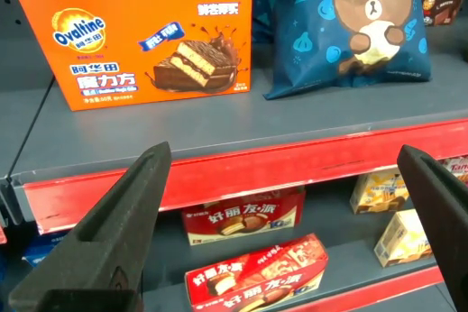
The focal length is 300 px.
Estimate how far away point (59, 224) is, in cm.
22.7
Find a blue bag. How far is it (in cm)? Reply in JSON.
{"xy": [352, 41], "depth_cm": 28.5}
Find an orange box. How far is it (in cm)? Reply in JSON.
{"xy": [135, 52], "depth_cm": 26.3}
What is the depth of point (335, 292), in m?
0.577
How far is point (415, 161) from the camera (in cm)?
11.1
